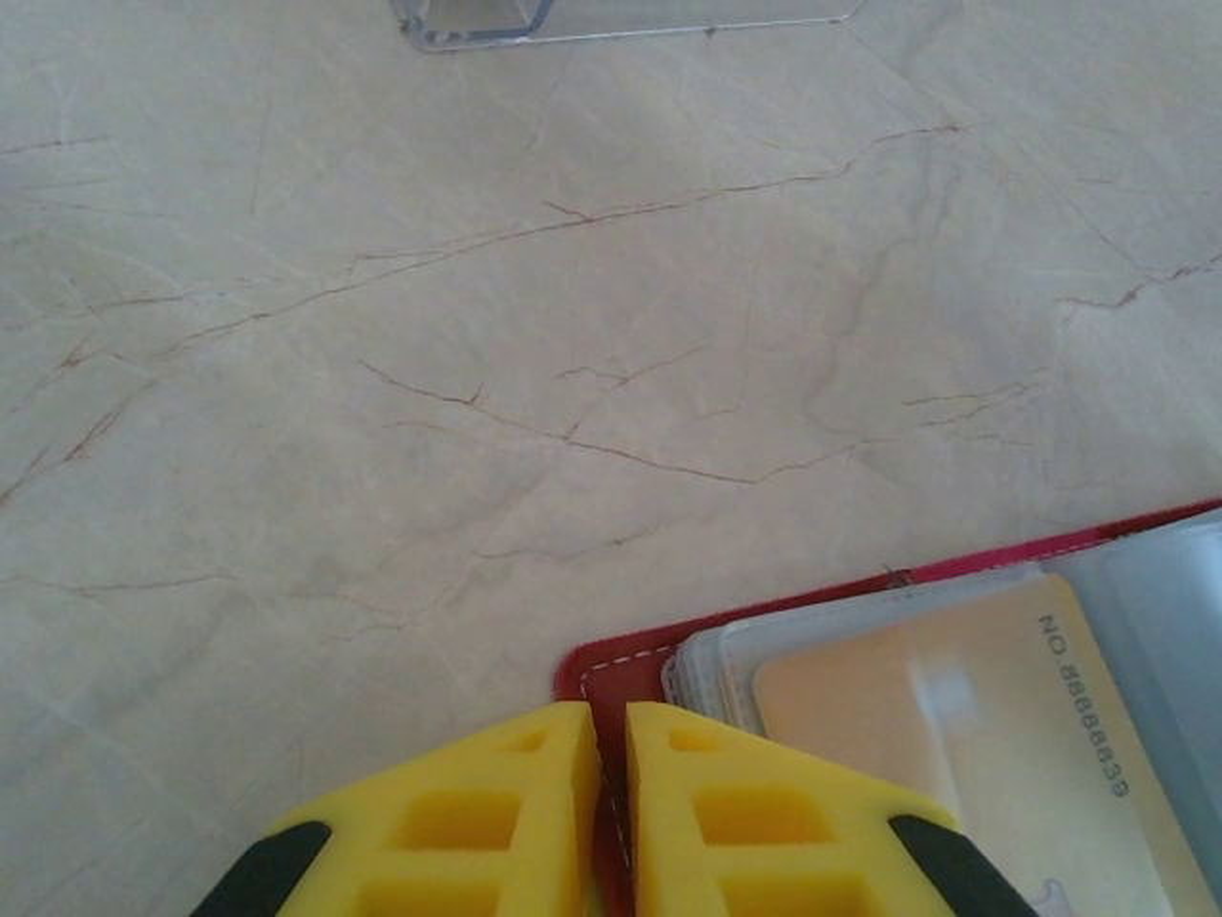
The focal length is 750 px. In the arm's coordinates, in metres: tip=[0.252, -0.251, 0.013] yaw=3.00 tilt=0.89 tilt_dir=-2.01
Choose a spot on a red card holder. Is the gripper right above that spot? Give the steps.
Red card holder: at (621, 663)
Going straight down, the gripper lands at: (593, 745)
Error right in the image ~ 0.004 m
Error up in the image ~ 0.011 m
Image right, in the arm's axes = (cos(yaw), sin(yaw)) = (cos(3.00), sin(3.00)) = (-0.990, 0.141)
Image up, in the arm's axes = (-sin(yaw), cos(yaw)) = (-0.141, -0.990)
Move = error right * image right + error up * image up = 0.004 * (-0.990, 0.141) + 0.011 * (-0.141, -0.990) = (-0.006, -0.010) m
Goal = tip + move = (0.252, -0.251) + (-0.006, -0.010) = (0.246, -0.261) m
Distance to move = sqrt((-0.006)**2 + (-0.010)**2) = 0.012 m
Lined up (within 0.02 m)? 0.012 < 0.02, so yes
